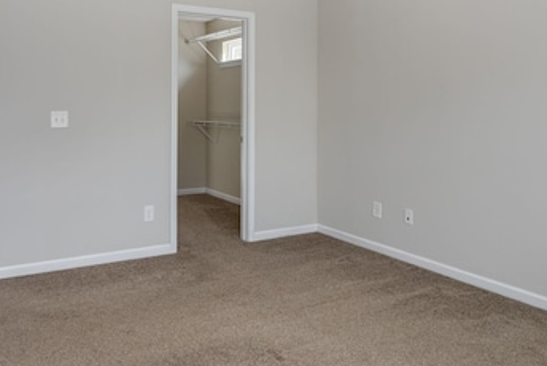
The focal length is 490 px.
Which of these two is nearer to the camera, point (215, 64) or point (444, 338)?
point (444, 338)

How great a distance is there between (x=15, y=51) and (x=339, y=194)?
3.07 meters

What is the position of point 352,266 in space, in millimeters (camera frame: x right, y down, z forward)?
(570, 621, 4040)

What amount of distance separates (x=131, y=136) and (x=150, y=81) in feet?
1.53

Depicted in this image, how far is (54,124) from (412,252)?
2.93 m

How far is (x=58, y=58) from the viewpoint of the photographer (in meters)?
3.33

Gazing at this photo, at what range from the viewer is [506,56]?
3.41m

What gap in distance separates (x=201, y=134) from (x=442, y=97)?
3.80 metres

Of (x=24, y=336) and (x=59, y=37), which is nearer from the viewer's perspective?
(x=24, y=336)

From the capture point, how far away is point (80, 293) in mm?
3169

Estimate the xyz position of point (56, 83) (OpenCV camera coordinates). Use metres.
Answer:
(-1.60, -0.73, 3.36)

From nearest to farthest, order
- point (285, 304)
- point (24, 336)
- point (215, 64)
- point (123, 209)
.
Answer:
point (24, 336) → point (285, 304) → point (123, 209) → point (215, 64)

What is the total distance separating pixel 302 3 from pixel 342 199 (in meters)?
1.88

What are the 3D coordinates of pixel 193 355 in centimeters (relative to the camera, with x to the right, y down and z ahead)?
(-41, 85, 251)

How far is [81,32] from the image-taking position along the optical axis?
341cm

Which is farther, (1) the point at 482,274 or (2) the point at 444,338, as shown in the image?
(1) the point at 482,274

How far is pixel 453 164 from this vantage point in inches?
150

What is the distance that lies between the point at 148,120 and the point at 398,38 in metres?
2.11

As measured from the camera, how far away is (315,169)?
16.3 feet

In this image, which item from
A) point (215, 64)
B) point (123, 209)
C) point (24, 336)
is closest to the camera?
point (24, 336)

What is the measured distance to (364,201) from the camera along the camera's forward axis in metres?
4.52

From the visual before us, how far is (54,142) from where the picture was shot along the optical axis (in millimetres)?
3423

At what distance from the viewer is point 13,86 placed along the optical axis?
317 cm
